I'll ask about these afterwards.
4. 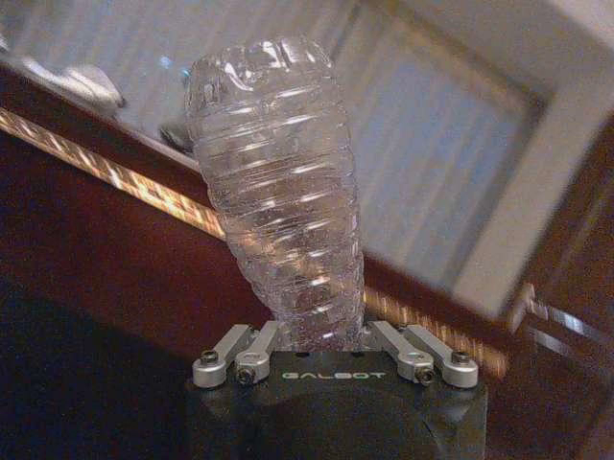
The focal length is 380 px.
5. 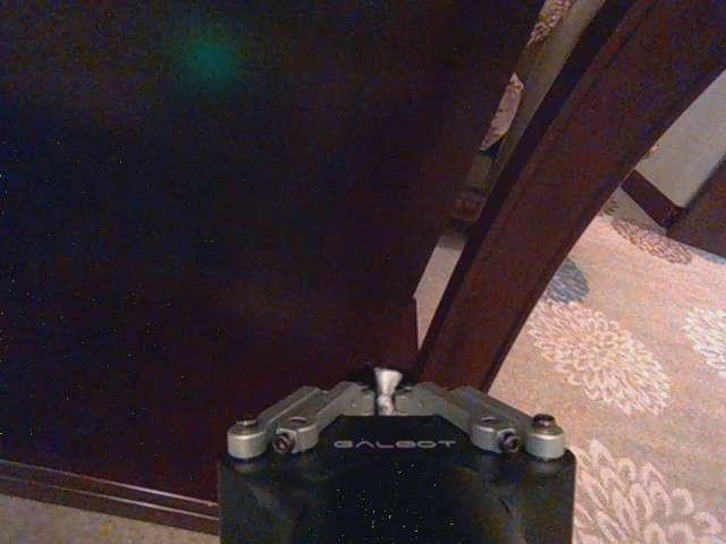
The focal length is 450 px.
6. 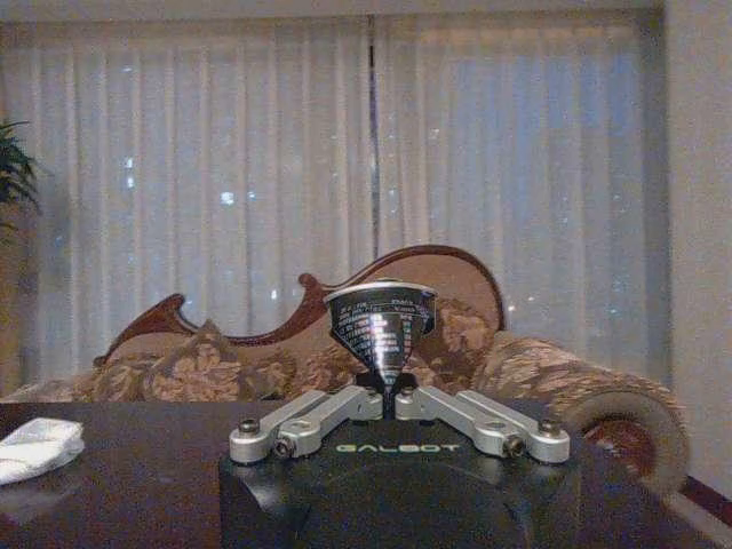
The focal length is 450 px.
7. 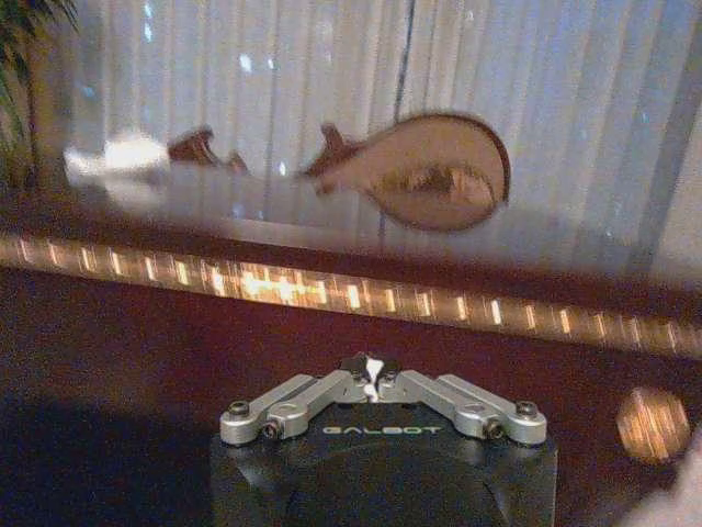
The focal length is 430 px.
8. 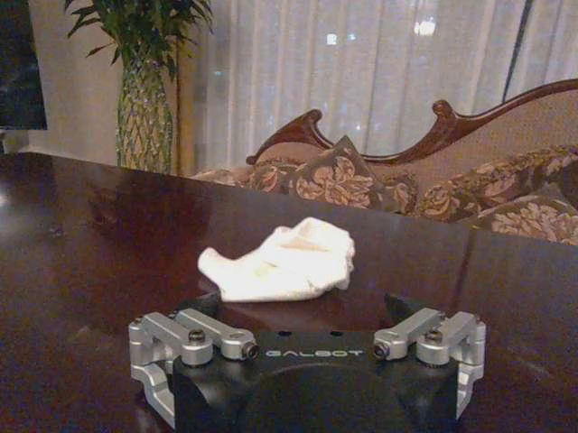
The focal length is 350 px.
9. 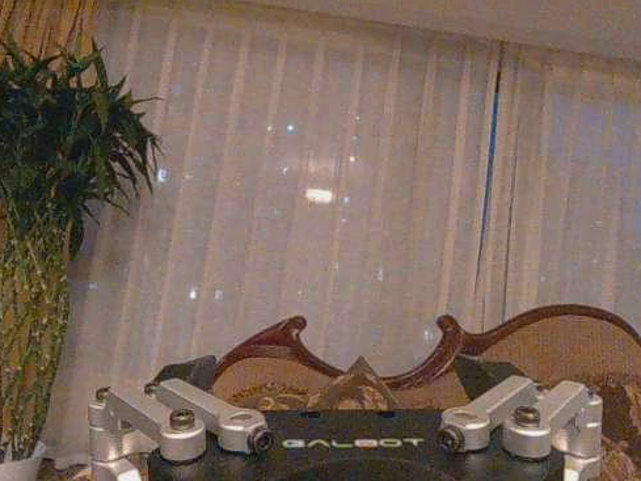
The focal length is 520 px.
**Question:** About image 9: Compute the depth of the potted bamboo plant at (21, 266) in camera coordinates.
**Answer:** 1.72 m.

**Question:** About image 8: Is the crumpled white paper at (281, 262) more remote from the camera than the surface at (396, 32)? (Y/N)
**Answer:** N.

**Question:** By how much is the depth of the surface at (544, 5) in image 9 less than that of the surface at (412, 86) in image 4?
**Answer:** 0.34 m.

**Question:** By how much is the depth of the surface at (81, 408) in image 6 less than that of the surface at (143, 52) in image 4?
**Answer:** 1.71 m.

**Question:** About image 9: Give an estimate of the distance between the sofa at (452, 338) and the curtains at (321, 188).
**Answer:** 1.02 m.

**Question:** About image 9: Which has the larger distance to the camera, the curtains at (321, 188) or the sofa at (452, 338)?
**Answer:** The curtains.

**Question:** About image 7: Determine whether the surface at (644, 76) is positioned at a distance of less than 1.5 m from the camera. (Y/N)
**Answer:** N.

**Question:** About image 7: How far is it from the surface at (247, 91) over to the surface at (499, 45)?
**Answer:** 1.38 m.

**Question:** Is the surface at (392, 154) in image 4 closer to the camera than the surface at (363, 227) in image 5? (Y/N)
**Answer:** N.

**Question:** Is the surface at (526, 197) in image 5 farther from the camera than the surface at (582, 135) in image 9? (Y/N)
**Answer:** N.

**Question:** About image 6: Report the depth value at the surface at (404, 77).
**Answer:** 2.53 m.

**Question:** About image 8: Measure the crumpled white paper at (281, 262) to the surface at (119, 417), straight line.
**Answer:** 0.12 m.

